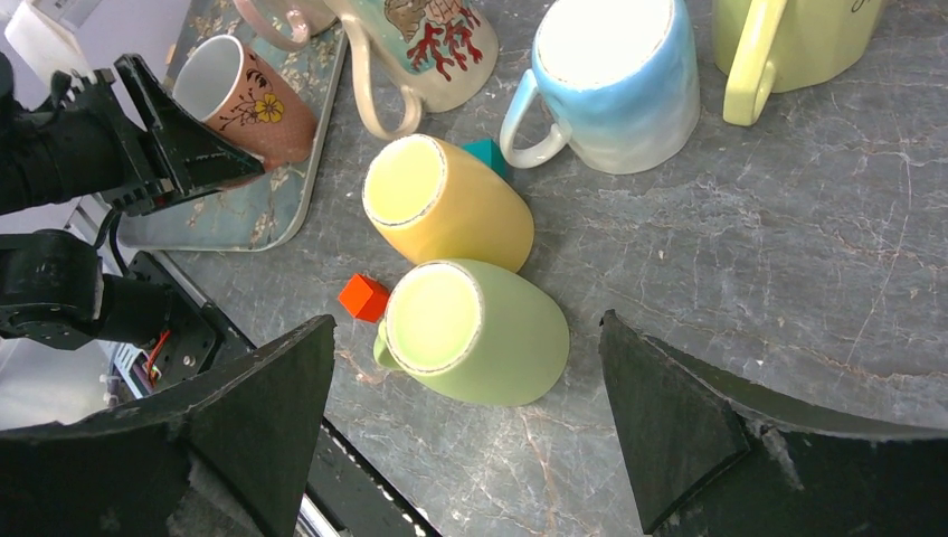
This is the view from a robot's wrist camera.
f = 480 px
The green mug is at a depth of 0.223 m.
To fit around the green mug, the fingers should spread 0.072 m.
